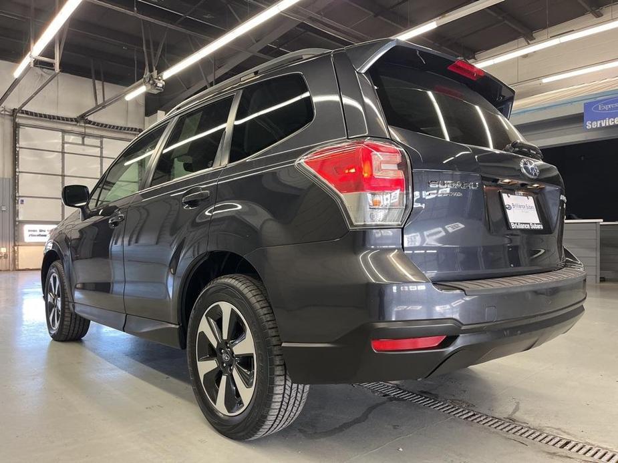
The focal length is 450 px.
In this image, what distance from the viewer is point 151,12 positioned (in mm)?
9945

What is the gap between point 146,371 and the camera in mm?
2879

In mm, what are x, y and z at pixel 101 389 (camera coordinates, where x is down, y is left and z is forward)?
(887, 1162, 2510)

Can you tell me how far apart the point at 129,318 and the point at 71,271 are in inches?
41.8

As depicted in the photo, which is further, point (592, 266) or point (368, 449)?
point (592, 266)

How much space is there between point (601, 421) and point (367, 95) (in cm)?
185

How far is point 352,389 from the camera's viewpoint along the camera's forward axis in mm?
2514

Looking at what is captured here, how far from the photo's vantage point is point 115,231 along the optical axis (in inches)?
108

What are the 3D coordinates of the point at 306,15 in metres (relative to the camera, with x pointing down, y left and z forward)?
(-4.46, 0.06, 9.25)

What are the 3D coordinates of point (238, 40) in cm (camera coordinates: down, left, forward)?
(-467, 171, 1095)

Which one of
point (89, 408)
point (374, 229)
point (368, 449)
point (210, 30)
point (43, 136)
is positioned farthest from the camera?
point (43, 136)

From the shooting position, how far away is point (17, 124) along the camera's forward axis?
43.7 ft

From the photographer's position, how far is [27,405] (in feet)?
7.47

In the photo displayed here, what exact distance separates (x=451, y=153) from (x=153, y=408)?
6.01 feet

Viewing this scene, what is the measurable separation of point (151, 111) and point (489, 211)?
1643cm

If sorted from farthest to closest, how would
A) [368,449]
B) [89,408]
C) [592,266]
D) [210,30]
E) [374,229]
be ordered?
[210,30], [592,266], [89,408], [368,449], [374,229]

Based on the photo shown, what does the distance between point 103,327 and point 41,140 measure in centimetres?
1190

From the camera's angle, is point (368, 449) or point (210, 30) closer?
point (368, 449)

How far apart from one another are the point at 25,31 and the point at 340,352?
44.9 feet

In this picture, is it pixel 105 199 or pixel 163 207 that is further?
pixel 105 199

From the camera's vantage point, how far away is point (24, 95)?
44.8 feet

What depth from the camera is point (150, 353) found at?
3.36 meters

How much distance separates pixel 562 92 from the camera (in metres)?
10.7
